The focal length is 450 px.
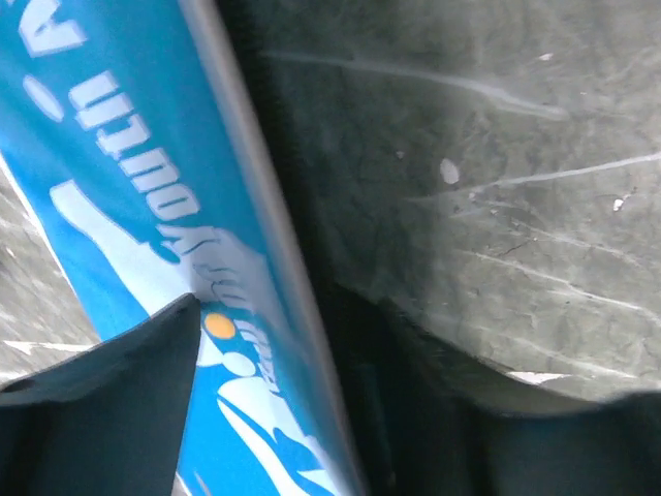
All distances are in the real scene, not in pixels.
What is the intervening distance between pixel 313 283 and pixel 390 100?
0.077m

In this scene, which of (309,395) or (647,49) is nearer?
(647,49)

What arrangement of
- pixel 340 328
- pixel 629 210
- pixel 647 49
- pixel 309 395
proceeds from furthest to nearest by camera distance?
1. pixel 340 328
2. pixel 309 395
3. pixel 629 210
4. pixel 647 49

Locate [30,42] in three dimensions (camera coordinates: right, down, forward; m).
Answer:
(-0.081, -0.056, 0.116)

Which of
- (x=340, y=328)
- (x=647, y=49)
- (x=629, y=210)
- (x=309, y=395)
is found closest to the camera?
(x=647, y=49)

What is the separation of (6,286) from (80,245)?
5.35 inches

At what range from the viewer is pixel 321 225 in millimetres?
160

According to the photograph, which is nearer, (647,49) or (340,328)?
(647,49)

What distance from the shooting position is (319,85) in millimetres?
133

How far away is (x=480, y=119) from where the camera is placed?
0.125m

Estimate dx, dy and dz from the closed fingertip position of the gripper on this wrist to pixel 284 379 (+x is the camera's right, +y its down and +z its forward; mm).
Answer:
(-3, 30, 13)

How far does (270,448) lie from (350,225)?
0.106 meters

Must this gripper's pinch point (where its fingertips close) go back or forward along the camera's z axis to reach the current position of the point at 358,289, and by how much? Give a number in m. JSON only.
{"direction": "forward", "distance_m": 0.023}

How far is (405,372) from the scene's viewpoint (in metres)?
0.099

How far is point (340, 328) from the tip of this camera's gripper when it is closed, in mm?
43

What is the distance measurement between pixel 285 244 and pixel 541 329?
9.4 cm

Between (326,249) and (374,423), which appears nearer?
(326,249)

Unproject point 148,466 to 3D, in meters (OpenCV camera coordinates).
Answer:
(-0.040, 0.047, 0.094)

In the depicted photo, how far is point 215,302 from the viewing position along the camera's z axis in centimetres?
15.2

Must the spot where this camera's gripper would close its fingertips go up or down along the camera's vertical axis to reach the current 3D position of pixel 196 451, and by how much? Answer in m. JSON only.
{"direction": "down", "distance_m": 0.079}

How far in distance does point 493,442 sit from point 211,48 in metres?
0.106

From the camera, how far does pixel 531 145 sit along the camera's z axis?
12.5 centimetres

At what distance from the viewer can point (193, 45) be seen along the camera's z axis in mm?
108

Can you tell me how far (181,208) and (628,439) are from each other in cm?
12.1

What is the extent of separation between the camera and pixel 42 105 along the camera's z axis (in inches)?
4.95

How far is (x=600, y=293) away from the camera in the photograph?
5.65 inches

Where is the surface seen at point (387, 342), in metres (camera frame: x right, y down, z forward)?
(0.015, 0.025, 0.118)
